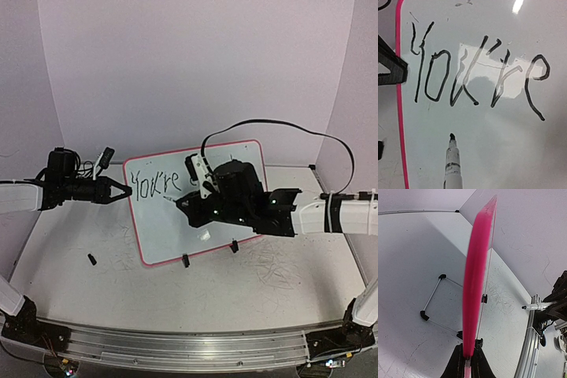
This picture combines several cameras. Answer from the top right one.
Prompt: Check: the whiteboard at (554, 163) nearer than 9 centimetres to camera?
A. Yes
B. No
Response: B

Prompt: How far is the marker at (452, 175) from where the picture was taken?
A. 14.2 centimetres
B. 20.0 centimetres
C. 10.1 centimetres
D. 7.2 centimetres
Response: C

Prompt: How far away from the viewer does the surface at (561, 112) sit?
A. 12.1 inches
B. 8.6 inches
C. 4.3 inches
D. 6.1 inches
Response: D

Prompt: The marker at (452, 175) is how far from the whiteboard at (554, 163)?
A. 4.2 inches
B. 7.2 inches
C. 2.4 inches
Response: A

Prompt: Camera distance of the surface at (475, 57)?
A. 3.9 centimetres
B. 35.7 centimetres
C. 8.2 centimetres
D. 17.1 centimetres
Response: D

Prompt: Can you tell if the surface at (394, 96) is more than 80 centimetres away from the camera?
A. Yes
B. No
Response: B

